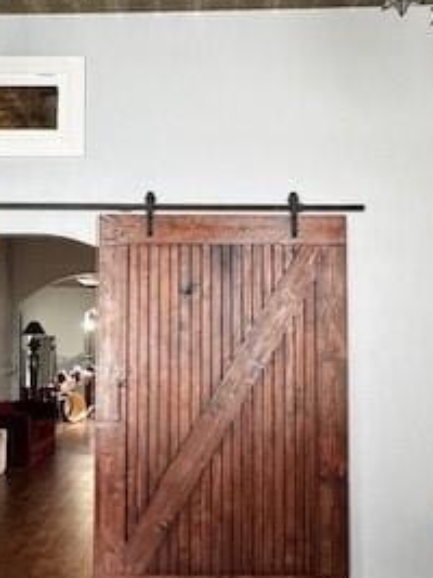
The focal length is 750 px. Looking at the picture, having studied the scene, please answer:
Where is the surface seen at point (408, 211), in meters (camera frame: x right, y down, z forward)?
(1.06, -0.43, 4.23)

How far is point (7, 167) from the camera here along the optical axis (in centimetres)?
422

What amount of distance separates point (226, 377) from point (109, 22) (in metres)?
2.12

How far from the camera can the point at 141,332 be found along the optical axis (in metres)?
4.12

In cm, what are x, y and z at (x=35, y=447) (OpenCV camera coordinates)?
(-215, 188, 871)

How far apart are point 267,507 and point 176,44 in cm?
264

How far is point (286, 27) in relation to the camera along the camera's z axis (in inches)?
169

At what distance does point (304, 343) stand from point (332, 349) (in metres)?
0.16

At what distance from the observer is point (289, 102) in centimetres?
427

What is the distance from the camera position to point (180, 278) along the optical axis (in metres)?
4.15

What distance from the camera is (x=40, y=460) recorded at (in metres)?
8.82

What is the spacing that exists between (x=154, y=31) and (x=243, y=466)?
2498mm

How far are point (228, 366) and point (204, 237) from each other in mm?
733

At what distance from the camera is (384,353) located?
4179 millimetres

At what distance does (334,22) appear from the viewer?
4299 millimetres

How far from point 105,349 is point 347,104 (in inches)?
75.9

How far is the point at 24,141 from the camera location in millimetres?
4220

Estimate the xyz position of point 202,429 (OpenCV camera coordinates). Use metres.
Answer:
(-0.08, 0.78, 4.08)
